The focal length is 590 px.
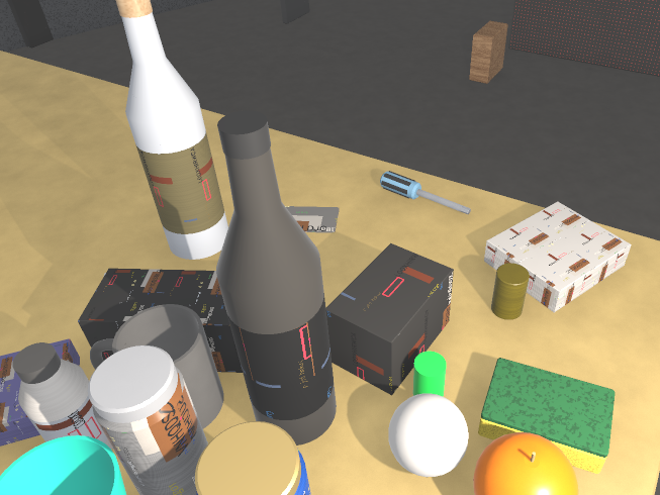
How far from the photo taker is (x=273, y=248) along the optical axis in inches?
15.64

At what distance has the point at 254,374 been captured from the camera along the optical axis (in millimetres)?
470

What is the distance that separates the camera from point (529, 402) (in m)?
0.50

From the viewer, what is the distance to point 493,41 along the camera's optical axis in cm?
238.4

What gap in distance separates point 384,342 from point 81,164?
62.5 cm

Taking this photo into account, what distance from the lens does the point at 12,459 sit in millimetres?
542

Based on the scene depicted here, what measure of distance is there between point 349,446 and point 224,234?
1.070 feet

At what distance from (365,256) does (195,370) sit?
277 mm

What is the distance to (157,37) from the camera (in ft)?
1.93

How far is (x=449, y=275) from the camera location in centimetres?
56.9

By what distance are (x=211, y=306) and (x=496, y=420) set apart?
28.0cm

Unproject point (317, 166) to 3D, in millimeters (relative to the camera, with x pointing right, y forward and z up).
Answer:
(-17, 875, 121)

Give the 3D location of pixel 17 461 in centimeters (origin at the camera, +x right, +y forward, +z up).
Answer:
(-22.1, 43.5, -15.2)

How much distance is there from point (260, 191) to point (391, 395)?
0.27m

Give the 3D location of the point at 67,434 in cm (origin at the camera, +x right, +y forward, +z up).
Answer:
(-21.3, 49.5, -15.3)

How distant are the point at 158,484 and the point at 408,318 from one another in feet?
0.79

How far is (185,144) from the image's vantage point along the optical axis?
63.7 centimetres

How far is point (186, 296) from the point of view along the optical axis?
580 millimetres
